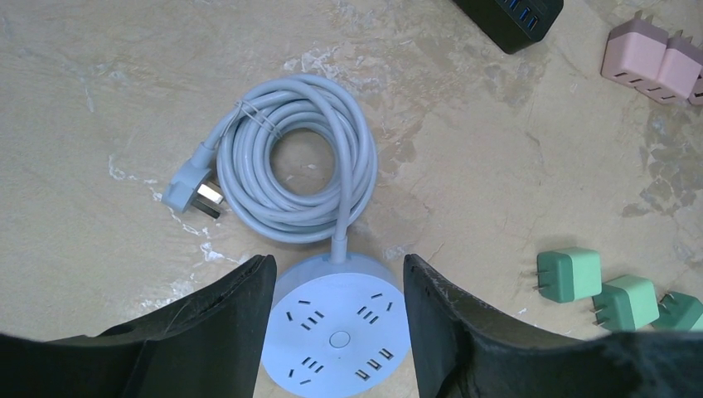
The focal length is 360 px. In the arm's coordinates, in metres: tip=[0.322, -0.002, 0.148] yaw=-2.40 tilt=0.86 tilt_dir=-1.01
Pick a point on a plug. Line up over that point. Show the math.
Plug: at (636, 47)
Spot straight below the gripper: (313, 239)
Gap right in the picture ≈ 0.280 m
Gap up in the picture ≈ 0.164 m
Picture right, in the arm's axes = (cos(yaw), sin(yaw)) = (cos(-2.40), sin(-2.40)) = (-0.737, -0.675)
Picture up, in the arm's axes = (-sin(yaw), cos(yaw)) = (0.675, -0.737)
Move = gap right × picture right + gap up × picture up = 0.280 × (-0.737, -0.675) + 0.164 × (0.675, -0.737) = (-0.096, -0.310) m
Goal = tip + move = (0.322, -0.002) + (-0.096, -0.310) = (0.226, -0.312) m
Distance to move = √((-0.096)² + (-0.310)²) = 0.325 m
Lined up already (within 0.02 m)? 0.325 ≥ 0.02, so no
